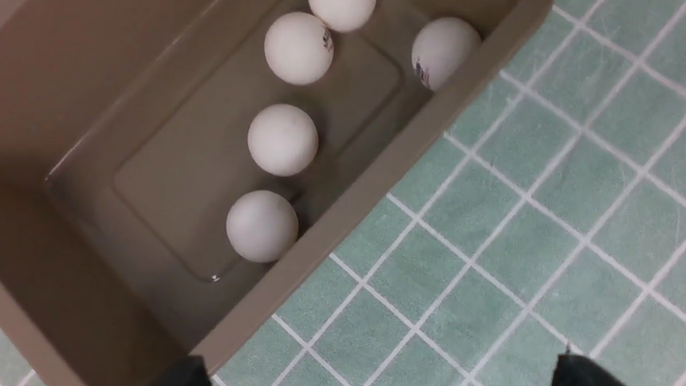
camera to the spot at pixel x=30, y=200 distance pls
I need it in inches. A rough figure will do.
18 in.
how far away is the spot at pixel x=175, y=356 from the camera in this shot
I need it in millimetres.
404 mm.
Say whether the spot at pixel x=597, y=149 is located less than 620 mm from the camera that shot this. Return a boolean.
True
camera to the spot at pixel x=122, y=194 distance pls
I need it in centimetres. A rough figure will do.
45 cm.
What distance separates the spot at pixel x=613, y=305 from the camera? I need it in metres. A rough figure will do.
0.37 m.
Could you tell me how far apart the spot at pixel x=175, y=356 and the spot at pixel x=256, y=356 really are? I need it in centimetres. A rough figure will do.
5 cm.
